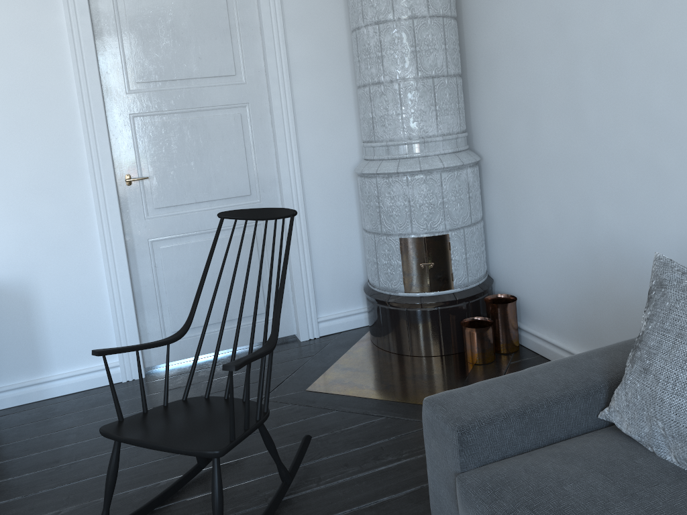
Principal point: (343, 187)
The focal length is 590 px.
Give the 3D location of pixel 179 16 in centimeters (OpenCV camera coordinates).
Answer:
(-93, -97, 336)

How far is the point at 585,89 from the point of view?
2.56 m

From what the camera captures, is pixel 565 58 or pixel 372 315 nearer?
pixel 565 58

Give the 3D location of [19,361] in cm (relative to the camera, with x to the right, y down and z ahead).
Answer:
(-174, 93, 317)

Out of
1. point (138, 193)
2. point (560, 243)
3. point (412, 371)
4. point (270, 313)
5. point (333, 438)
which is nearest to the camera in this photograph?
point (333, 438)

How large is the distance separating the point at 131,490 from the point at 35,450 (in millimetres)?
688

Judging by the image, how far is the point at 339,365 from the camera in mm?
3234

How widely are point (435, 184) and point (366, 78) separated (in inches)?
27.3

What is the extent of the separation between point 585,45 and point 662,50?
397 millimetres

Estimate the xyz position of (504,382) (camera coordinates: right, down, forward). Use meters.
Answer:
(0.49, 0.60, 1.80)

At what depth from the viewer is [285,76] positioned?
351 cm

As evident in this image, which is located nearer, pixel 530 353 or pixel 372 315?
pixel 530 353

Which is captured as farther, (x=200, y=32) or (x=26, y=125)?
(x=200, y=32)

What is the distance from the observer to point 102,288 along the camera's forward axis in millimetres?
3284

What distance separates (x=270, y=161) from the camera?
3597mm

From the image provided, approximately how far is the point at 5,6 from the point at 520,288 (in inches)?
121

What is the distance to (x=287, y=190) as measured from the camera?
356 cm

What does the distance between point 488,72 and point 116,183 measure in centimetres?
215

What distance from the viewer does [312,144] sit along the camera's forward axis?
3.62 meters

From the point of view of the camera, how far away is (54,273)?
10.5ft

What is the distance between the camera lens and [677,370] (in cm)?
145

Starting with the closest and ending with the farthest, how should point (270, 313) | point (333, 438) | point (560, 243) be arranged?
point (333, 438)
point (560, 243)
point (270, 313)

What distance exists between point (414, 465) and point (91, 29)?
2645mm
